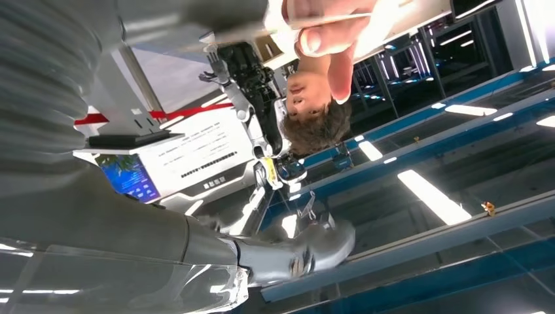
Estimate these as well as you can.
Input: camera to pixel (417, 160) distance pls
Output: 3.74 metres
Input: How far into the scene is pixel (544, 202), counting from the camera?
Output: 1.84 metres
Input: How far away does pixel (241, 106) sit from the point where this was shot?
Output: 1.68 metres
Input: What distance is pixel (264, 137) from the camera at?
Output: 1.72 metres
